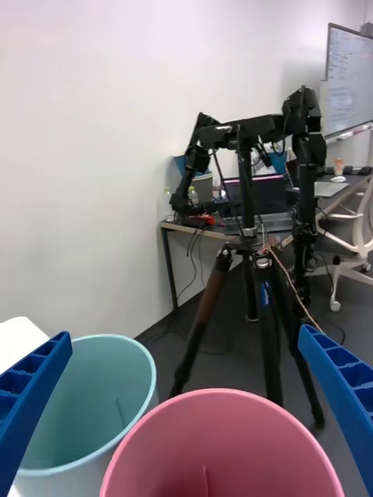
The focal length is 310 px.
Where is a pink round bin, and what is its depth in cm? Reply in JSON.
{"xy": [221, 443], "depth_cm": 28.9}
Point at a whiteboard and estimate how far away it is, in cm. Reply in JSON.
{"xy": [347, 95], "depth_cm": 307.6}
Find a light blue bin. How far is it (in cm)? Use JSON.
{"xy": [101, 390], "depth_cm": 39.9}
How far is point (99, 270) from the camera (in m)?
1.645
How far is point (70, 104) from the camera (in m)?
1.359
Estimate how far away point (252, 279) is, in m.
0.774
